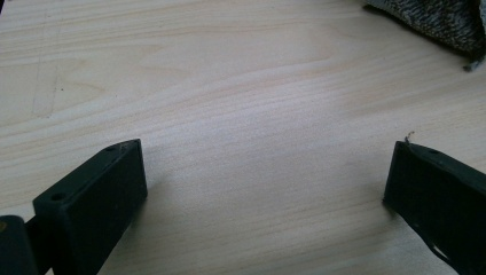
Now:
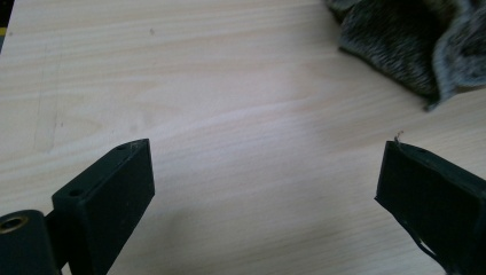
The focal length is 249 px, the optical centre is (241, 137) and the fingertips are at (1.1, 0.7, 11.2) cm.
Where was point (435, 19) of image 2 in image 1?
out of view
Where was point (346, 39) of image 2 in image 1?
out of view
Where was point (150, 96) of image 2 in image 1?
[156, 60]
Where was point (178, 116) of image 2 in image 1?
[186, 79]
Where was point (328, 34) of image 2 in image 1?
out of view
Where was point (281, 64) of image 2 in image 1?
[300, 24]
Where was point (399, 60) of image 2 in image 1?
[436, 12]
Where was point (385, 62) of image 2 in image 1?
[419, 17]
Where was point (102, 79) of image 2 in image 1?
[105, 43]
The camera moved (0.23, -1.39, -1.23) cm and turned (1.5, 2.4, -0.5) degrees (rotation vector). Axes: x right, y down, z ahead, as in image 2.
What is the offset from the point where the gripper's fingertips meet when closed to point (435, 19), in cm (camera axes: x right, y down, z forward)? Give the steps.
In image 1: out of view, so can't triangulate
Estimated depth ≈ 11.9 cm
Right of the camera = (x - centre x) · depth / focal length = (435 - 241) · 11.9 / 249 = 9.3 cm
Down from the camera = (y - centre y) · depth / focal length = (19 - 137) · 11.9 / 249 = -5.6 cm
Offset = (right, down, depth) - fingertips = (9.3, -5.6, 11.9) - (1.1, 0.7, 11.2) = (8.2, -6.3, 0.7) cm
Between the fingers? no
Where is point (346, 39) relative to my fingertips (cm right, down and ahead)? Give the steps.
In image 1: out of view, so can't triangulate
Estimated depth ≈ 14.8 cm
Right of the camera = (x - centre x) · depth / focal length = (346 - 241) · 14.8 / 249 = 6.2 cm
Down from the camera = (y - centre y) · depth / focal length = (39 - 137) · 14.8 / 249 = -5.8 cm
Offset = (right, down, depth) - fingertips = (6.2, -5.8, 14.8) - (1.1, 0.7, 11.2) = (5.1, -6.5, 3.6) cm
Between the fingers? no
